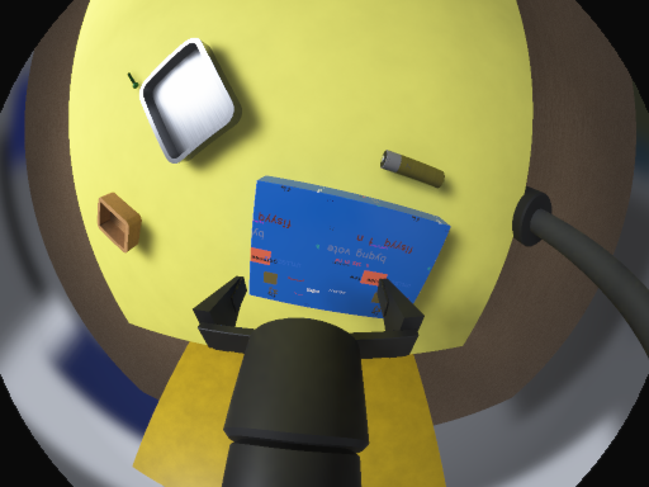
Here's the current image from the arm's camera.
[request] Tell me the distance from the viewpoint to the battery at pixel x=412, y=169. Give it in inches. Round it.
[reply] 8 inches.
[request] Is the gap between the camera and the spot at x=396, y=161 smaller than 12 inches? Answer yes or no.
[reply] Yes.
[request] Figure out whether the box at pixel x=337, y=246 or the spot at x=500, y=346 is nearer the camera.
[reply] The box at pixel x=337, y=246.
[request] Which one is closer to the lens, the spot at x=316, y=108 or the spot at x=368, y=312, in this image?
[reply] The spot at x=316, y=108.
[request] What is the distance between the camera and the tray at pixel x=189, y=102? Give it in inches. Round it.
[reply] 7 inches.
